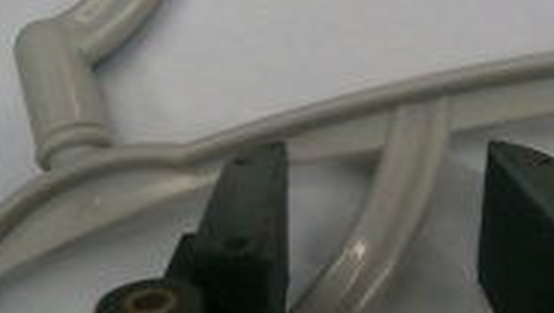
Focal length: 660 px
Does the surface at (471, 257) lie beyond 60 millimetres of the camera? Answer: yes
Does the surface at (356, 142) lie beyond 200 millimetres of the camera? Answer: no
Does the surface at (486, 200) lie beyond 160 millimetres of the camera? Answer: no
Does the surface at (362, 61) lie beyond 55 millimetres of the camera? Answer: yes
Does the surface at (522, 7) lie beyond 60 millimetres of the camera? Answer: yes
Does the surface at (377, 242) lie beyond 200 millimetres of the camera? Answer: no
